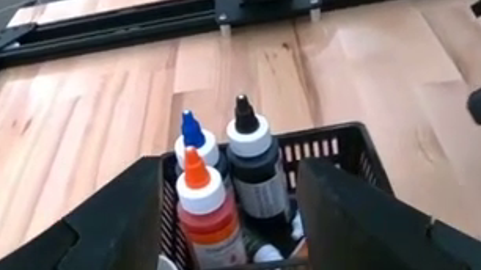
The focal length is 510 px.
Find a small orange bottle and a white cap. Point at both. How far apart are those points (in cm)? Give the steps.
Small orange bottle: at (208, 209), depth: about 29.3 cm
White cap: at (247, 145), depth: about 31.7 cm
Difference across the image: about 4.3 cm
Depth difference = 31.7 - 29.3 = 2.4 cm
Straight-line distance = sqrt(difference across the image^2 + depth difference^2) = sqrt(4.3^2 + 2.4^2) = 4.9 cm
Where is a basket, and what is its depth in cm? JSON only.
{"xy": [341, 145], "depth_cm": 37.0}
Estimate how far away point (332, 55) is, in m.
0.53
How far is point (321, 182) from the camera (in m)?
0.09
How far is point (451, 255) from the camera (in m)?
0.06
